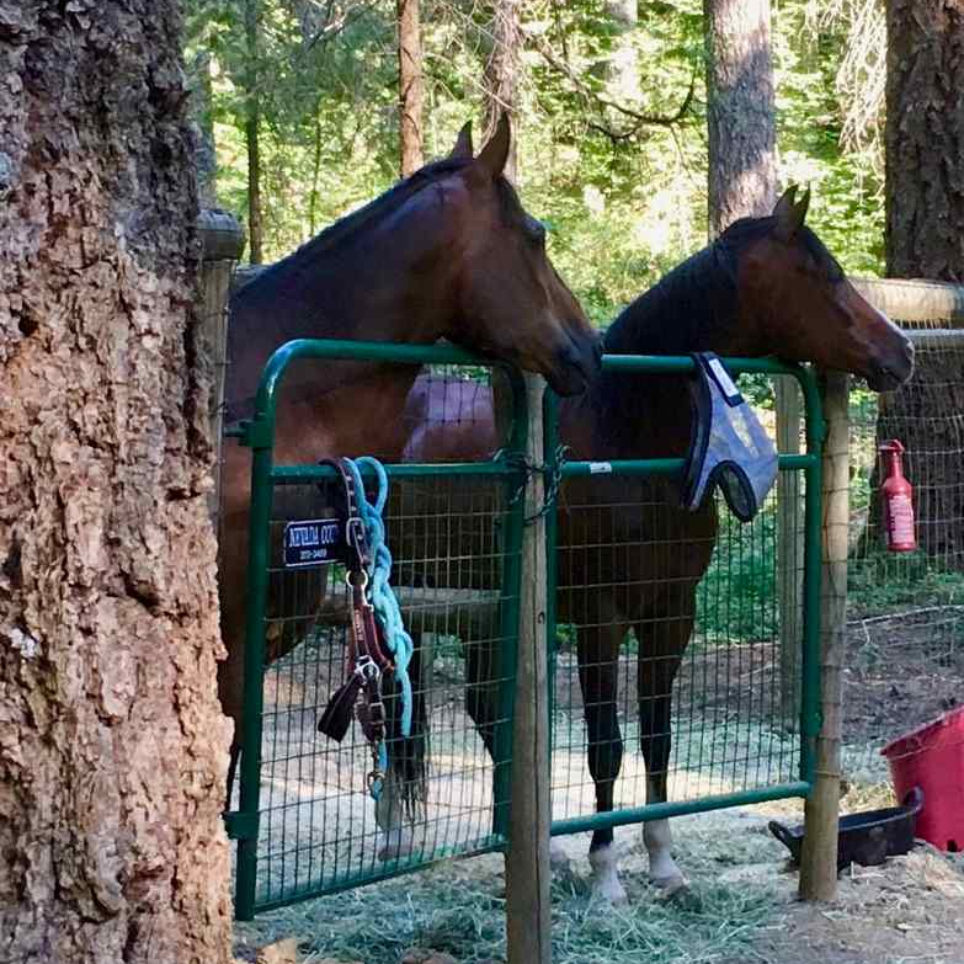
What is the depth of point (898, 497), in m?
6.105
